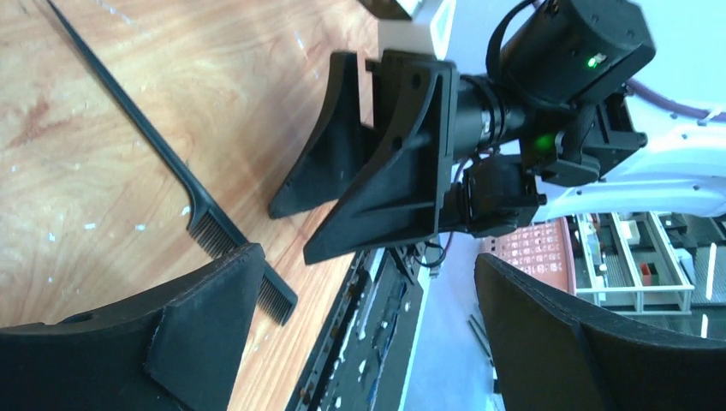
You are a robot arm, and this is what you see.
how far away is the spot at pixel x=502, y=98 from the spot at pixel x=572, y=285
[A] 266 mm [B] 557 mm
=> B
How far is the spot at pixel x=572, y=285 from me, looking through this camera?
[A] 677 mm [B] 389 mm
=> A
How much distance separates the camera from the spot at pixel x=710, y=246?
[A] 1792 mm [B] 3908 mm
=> B
